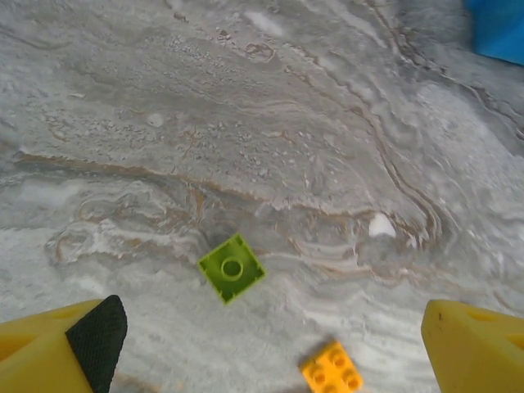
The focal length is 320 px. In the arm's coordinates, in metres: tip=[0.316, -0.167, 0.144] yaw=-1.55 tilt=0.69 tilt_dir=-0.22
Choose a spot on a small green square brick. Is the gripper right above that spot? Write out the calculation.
Small green square brick: pixel (231, 267)
Spot straight below the gripper: (237, 292)
Gap right in the picture: about -0.004 m
Gap up in the picture: about 0.015 m
Picture right, in the arm's axes = (cos(yaw), sin(yaw)) = (cos(-1.55), sin(-1.55)) = (0.021, -1.000)
Picture up, in the arm's axes = (-sin(yaw), cos(yaw)) = (1.000, 0.021)
Move = gap right * picture right + gap up * picture up = -0.004 * (0.021, -1.000) + 0.015 * (1.000, 0.021) = (0.015, 0.004) m
New position = tip + move = (0.316, -0.167) + (0.015, 0.004) = (0.331, -0.163) m
Length of the move = sqrt(0.015^2 + 0.004^2) = 0.016 m
Lined up (within 0.02 m)? 0.016 < 0.02, so yes
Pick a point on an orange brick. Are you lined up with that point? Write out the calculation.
Orange brick: pixel (332, 369)
Spot straight below the gripper: (237, 292)
Gap right in the picture: about 0.063 m
Gap up in the picture: about -0.050 m
Picture right, in the arm's axes = (cos(yaw), sin(yaw)) = (cos(-1.55), sin(-1.55)) = (0.021, -1.000)
Picture up, in the arm's axes = (-sin(yaw), cos(yaw)) = (1.000, 0.021)
Move = gap right * picture right + gap up * picture up = 0.063 * (0.021, -1.000) + (-0.050) * (1.000, 0.021) = (-0.049, -0.064) m
New position = tip + move = (0.316, -0.167) + (-0.049, -0.064) = (0.267, -0.231) m
Length of the move = sqrt((-0.049)^2 + (-0.064)^2) = 0.081 m
Lined up (within 0.02 m)? 0.081 >= 0.02, so no
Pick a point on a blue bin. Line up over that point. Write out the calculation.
Blue bin: pixel (499, 28)
Spot straight below the gripper: (237, 292)
Gap right in the picture: about 0.191 m
Gap up in the picture: about 0.189 m
Picture right, in the arm's axes = (cos(yaw), sin(yaw)) = (cos(-1.55), sin(-1.55)) = (0.021, -1.000)
Picture up, in the arm's axes = (-sin(yaw), cos(yaw)) = (1.000, 0.021)
Move = gap right * picture right + gap up * picture up = 0.191 * (0.021, -1.000) + 0.189 * (1.000, 0.021) = (0.193, -0.187) m
New position = tip + move = (0.316, -0.167) + (0.193, -0.187) = (0.509, -0.354) m
Length of the move = sqrt(0.193^2 + (-0.187)^2) = 0.269 m
Lined up before moving (within 0.02 m)? 0.269 >= 0.02, so no
